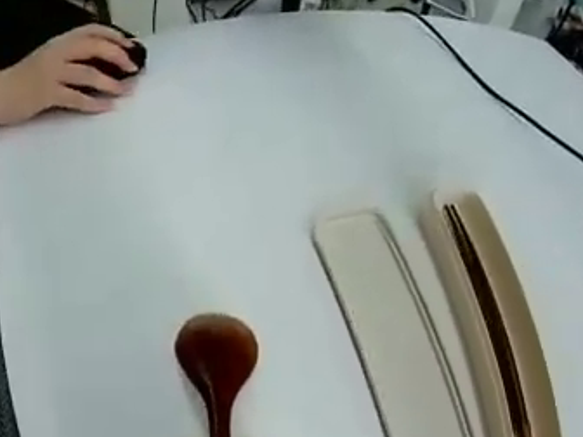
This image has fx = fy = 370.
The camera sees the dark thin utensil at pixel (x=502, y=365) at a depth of 20.4 cm.
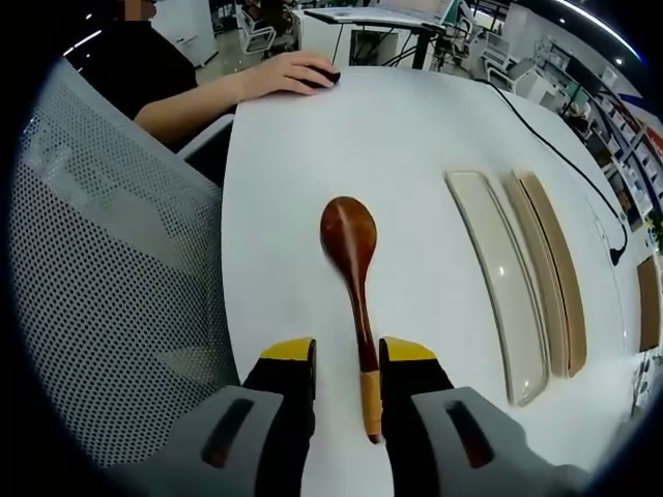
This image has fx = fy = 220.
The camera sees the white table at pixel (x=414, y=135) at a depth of 22.8 cm.
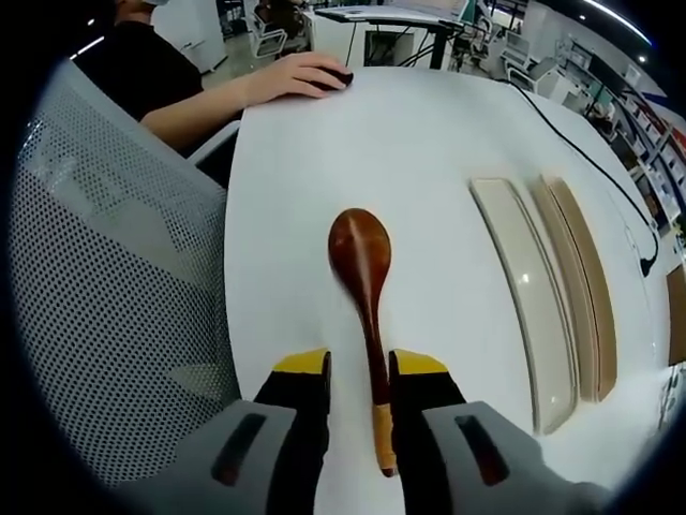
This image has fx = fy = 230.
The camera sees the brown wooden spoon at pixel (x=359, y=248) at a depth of 14.2 cm.
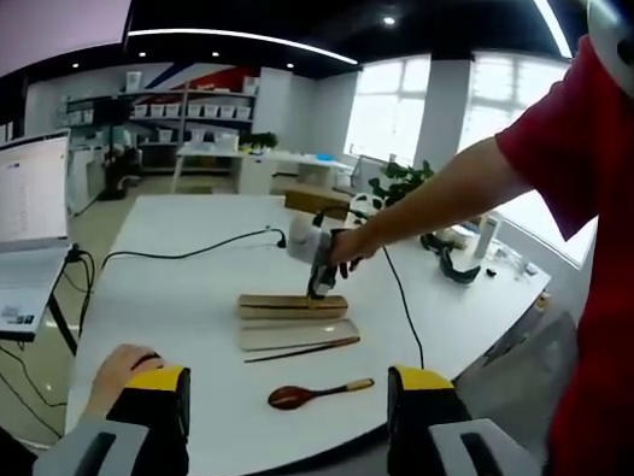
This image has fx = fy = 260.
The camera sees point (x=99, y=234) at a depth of 205.5 cm.
